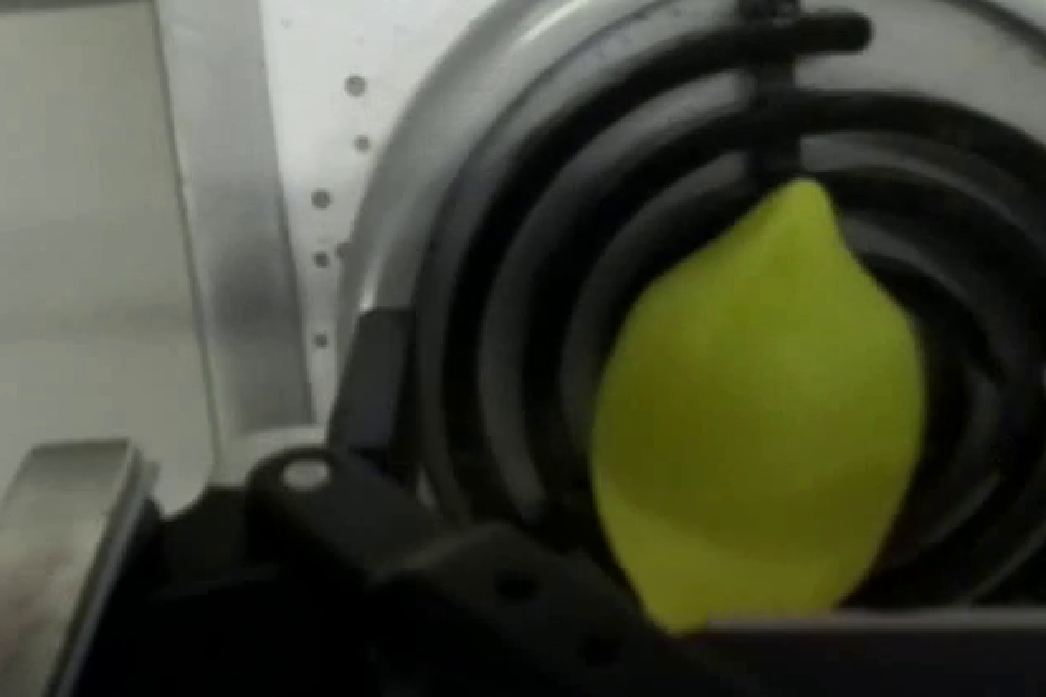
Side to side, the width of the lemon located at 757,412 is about 4.5 centimeters.
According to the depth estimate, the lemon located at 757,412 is 14.4 centimeters from the camera.
